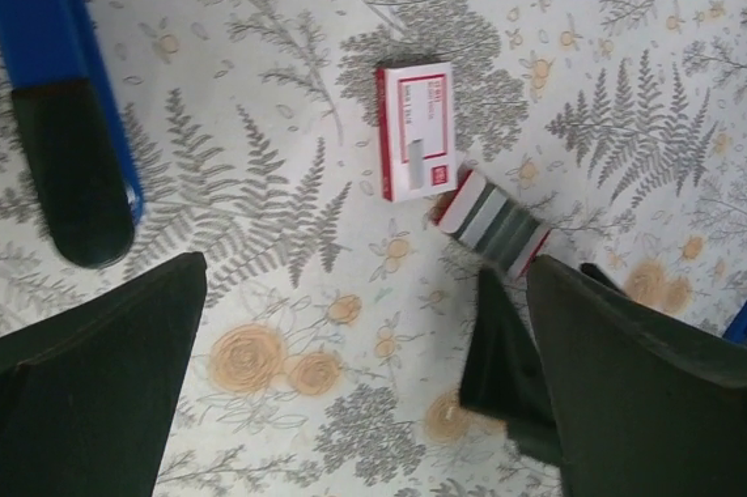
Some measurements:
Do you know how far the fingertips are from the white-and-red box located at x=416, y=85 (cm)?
14.9
